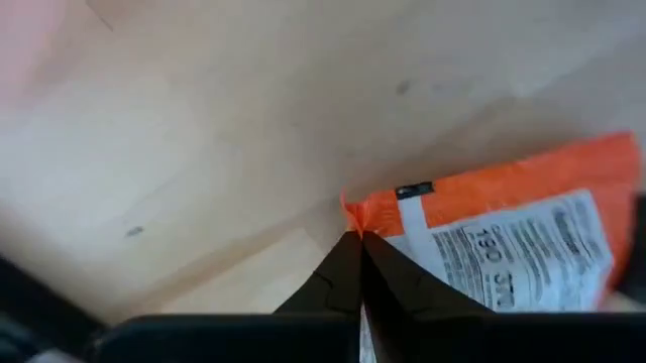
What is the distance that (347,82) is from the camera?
0.362 feet

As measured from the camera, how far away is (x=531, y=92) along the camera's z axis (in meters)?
0.111

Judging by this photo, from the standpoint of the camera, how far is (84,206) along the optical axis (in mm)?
135

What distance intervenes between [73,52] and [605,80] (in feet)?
0.579

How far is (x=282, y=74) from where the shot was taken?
0.357 feet

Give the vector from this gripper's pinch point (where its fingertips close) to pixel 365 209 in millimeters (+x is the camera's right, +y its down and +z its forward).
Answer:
(5, -10, 10)

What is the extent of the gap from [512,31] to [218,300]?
0.167m

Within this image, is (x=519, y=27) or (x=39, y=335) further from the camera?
(x=39, y=335)

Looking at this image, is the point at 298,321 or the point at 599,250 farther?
the point at 599,250

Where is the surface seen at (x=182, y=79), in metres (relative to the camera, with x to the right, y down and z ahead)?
(-0.048, -0.036, 0.110)

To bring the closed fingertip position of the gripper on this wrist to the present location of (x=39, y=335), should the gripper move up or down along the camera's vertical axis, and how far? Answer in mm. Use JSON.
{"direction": "down", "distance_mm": 48}

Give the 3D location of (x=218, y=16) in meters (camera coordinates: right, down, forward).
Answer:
(-0.033, -0.052, 0.100)

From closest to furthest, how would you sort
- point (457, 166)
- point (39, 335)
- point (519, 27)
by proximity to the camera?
point (519, 27)
point (457, 166)
point (39, 335)

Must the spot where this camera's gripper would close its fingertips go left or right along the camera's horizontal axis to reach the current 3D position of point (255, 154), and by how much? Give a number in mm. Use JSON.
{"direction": "left", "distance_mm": 36}

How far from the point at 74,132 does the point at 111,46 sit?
0.123ft

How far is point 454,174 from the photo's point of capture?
126 mm

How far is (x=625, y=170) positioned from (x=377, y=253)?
0.089m

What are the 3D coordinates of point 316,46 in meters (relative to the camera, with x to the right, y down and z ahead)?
(-0.003, -0.044, 0.105)

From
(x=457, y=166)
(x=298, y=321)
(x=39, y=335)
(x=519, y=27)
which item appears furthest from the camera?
(x=39, y=335)

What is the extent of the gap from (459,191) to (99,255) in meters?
0.157

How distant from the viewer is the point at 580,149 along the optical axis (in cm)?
10.9

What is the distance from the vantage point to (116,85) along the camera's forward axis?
111 millimetres

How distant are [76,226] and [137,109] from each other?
0.066 m

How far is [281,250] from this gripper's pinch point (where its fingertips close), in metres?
0.049

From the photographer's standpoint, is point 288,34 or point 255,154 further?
point 255,154

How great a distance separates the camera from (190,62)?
107 millimetres

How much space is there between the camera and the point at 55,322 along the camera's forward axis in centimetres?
14.7
